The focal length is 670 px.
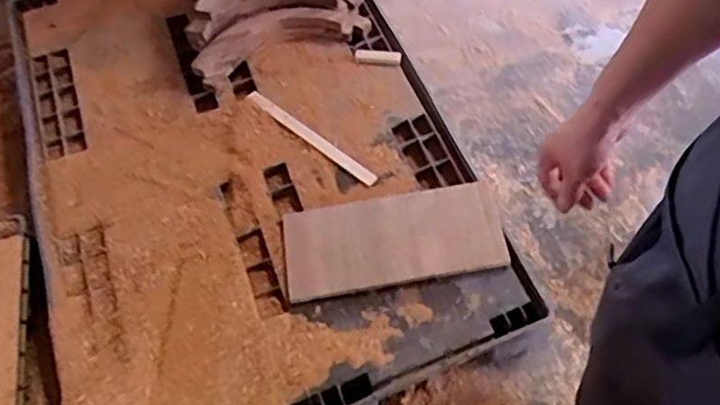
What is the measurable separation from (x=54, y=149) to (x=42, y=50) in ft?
0.994

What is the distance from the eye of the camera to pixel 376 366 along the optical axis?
116.4cm

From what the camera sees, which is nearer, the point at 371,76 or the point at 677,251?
the point at 677,251

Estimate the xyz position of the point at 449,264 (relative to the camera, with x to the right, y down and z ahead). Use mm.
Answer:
(168, 113, 1244)

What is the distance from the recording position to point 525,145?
1604 mm

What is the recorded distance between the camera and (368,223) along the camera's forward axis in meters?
1.286

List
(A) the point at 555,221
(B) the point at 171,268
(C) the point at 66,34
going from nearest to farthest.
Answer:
(B) the point at 171,268, (A) the point at 555,221, (C) the point at 66,34

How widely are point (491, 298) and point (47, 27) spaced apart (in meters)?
1.253

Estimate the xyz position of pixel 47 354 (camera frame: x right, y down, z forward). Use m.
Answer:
(-0.587, 0.284, 1.342)

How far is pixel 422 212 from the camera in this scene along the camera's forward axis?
129.0cm

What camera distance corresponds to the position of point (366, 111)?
1.459 metres

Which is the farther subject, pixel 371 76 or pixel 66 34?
pixel 66 34

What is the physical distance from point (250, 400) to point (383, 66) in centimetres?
76.4

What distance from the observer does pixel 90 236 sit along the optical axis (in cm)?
136.5

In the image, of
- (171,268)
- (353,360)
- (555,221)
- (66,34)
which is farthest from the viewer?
(66,34)

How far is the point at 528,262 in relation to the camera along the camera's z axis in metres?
1.426

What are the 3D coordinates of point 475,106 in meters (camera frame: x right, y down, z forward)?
(0.289, -0.240, 1.650)

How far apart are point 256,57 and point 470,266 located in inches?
27.83

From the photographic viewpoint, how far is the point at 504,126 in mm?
1623

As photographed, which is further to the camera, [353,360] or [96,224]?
[96,224]

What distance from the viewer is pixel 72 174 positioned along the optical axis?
144.8 cm

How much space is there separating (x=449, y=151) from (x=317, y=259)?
36.2 centimetres

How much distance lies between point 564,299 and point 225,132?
80.3 cm
